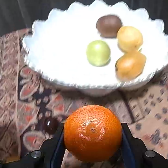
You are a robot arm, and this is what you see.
[INFO] the green fruit at pixel 98,53 - width: 4 centimeters
[INFO] the green fruit at pixel 98,53 depth value: 25 centimeters
[INFO] camera-to-kiwi at pixel 109,25 distance: 29 centimeters
